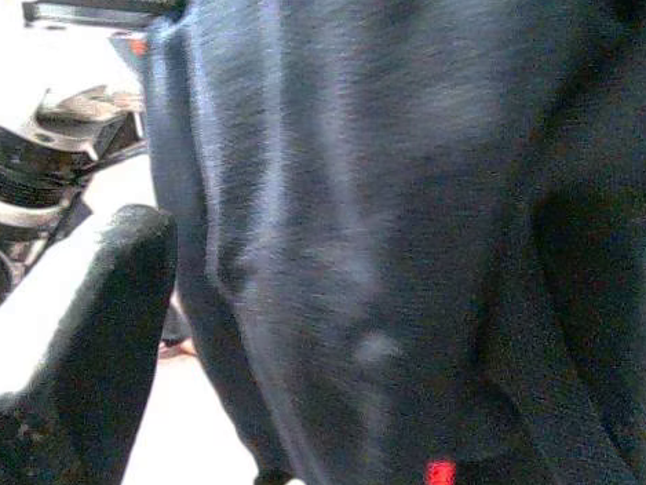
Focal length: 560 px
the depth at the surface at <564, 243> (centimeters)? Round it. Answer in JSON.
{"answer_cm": 9}

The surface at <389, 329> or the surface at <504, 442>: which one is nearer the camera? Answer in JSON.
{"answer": "surface at <389, 329>"}

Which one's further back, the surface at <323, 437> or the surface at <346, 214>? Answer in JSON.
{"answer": "surface at <323, 437>"}

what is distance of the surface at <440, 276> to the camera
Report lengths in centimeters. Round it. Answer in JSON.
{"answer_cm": 8}

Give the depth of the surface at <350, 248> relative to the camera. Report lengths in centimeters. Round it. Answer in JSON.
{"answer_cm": 9}

